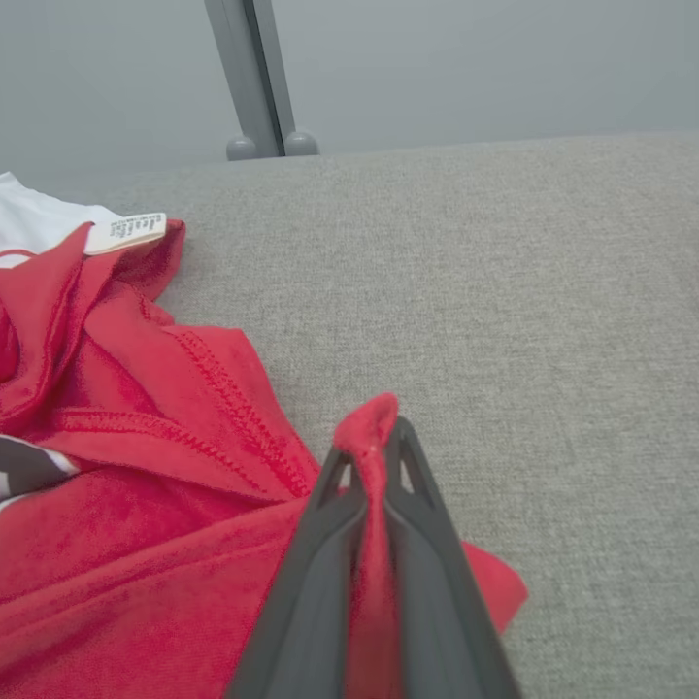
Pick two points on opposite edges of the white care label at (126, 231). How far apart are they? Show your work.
True size ≈ 3.1 cm
Edge pixels: (87, 241), (165, 222)
Size in pixels = √((165 − 87)² + (241 − 222)²) = 80 px
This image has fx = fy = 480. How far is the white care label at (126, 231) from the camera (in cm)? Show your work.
Distance = focal length × true size / size in pixels = 480 × 3.1 / 80 = 18.6 cm
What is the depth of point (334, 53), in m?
0.519
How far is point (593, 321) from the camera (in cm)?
17.9
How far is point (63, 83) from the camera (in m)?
0.537
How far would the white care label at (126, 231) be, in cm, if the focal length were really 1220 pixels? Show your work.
Distance = focal length × true size / size in pixels = 1220 × 3.1 / 80 = 47.3 cm
